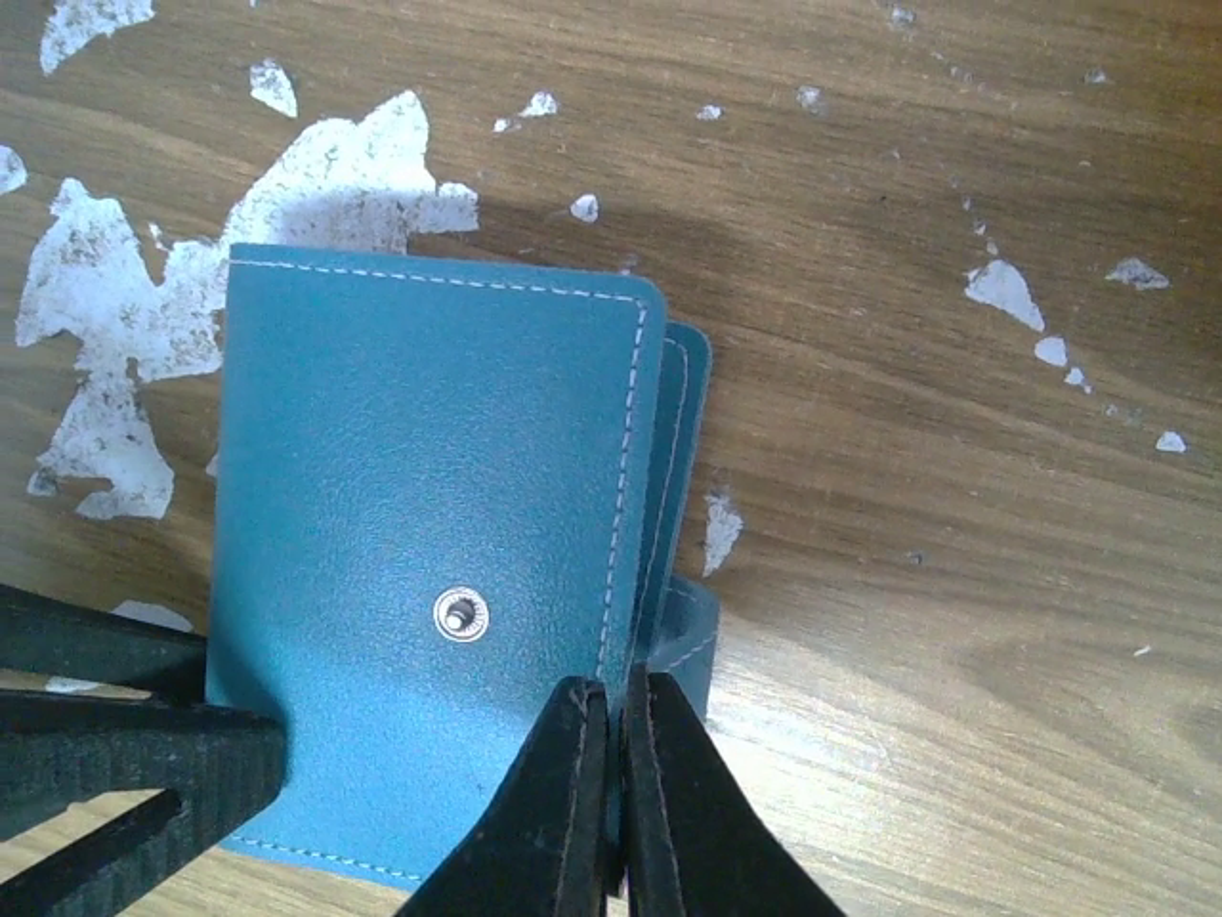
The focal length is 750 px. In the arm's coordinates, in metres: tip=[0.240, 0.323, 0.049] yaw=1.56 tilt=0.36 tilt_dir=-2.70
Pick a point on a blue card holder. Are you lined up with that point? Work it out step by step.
Blue card holder: at (461, 438)
Going straight down, the gripper lands at: (633, 674)
Gap right in the picture ≈ -0.026 m
Gap up in the picture ≈ 0.034 m
Picture right, in the arm's axes = (cos(yaw), sin(yaw)) = (cos(1.56), sin(1.56)) = (0.011, 1.000)
Picture up, in the arm's axes = (-sin(yaw), cos(yaw)) = (-1.000, 0.011)
Move = gap right × picture right + gap up × picture up = -0.026 × (0.011, 1.000) + 0.034 × (-1.000, 0.011) = (-0.034, -0.026) m
Goal = tip + move = (0.240, 0.323) + (-0.034, -0.026) = (0.206, 0.297) m
Distance to move = √((-0.034)² + (-0.026)²) = 0.043 m
Lined up (within 0.02 m)? 0.043 ≥ 0.02, so no
